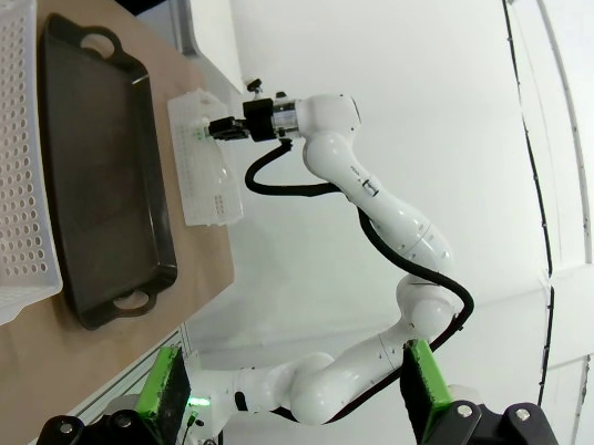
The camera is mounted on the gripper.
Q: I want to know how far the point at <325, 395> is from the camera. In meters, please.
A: 0.858 m
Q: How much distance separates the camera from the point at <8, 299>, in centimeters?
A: 26.2 cm
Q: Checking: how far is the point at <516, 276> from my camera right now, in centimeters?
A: 168.6 cm
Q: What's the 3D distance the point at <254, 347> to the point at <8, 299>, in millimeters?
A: 1777 mm
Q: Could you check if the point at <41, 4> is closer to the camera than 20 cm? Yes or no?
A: no
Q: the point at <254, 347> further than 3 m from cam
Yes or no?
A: no
